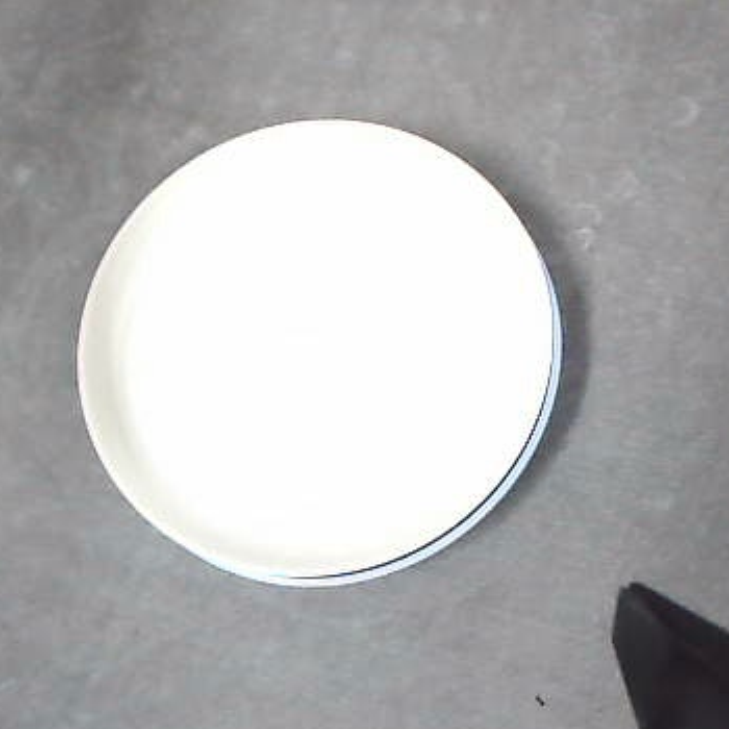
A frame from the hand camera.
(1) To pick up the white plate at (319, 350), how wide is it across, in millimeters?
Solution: Looks like 201 millimeters.
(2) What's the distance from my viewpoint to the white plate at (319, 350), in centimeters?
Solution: Its depth is about 42.6 centimeters.
